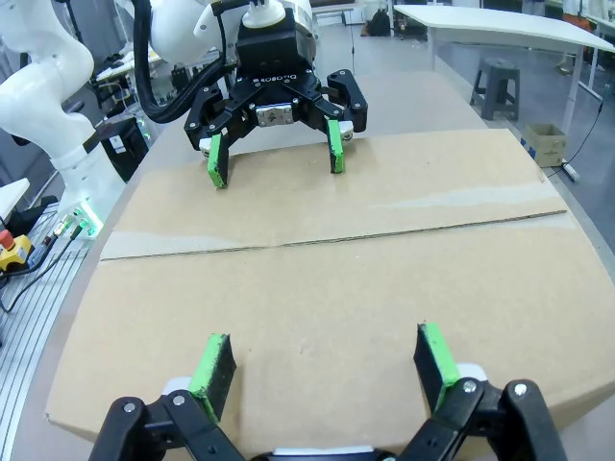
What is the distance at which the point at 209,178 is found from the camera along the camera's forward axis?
0.28 metres

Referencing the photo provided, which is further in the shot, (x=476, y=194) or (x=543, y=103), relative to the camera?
(x=543, y=103)

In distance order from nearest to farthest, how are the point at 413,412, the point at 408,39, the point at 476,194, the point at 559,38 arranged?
1. the point at 413,412
2. the point at 476,194
3. the point at 559,38
4. the point at 408,39

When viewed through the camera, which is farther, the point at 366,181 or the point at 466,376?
the point at 366,181

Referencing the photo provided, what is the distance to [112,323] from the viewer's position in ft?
0.61

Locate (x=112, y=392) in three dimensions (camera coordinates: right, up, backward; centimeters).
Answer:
(-10.3, -8.1, -15.0)

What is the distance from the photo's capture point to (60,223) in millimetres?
614

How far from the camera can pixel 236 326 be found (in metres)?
0.18

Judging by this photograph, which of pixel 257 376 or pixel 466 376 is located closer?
pixel 466 376

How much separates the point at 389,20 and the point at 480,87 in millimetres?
2191

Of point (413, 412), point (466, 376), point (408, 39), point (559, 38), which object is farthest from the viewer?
point (408, 39)

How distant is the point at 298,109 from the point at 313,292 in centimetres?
16.8

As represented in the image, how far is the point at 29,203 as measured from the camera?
238.5cm

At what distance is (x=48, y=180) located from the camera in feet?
8.54

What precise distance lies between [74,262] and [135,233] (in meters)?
0.52

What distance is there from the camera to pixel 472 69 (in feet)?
8.36

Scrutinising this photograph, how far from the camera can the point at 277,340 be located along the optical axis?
16.9 cm

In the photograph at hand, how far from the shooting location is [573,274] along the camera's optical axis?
157 mm

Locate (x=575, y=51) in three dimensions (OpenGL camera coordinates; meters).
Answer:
(1.185, 0.831, -1.047)

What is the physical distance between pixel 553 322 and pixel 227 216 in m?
0.21

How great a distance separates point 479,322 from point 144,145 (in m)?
2.20

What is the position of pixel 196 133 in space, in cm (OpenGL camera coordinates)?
(-9.2, 8.7, -26.9)

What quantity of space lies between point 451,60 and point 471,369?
134.27 inches
